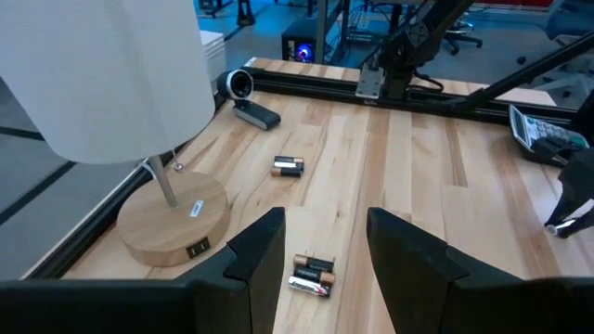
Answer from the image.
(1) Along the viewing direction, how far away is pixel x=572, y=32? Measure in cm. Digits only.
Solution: 233.8
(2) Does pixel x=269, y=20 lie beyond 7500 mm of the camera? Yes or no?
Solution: No.
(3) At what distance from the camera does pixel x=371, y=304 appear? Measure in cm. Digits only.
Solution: 33.2
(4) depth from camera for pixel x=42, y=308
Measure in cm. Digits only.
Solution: 3.6
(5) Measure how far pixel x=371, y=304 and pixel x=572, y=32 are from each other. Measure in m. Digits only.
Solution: 3.121
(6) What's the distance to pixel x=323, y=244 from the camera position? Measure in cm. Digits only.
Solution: 39.3
